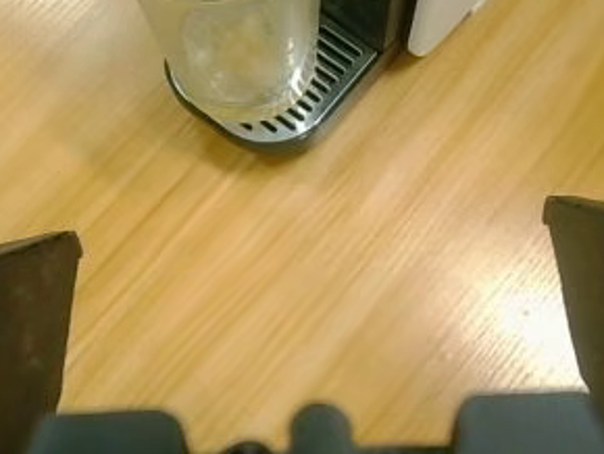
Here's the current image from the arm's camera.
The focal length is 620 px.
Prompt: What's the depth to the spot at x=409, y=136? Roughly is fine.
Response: 31 cm

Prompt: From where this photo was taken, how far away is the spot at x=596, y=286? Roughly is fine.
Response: 11 cm

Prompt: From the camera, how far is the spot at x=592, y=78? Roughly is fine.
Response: 32 cm

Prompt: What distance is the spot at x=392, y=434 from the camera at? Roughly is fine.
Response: 26 cm

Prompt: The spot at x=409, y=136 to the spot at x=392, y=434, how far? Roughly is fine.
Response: 14 cm

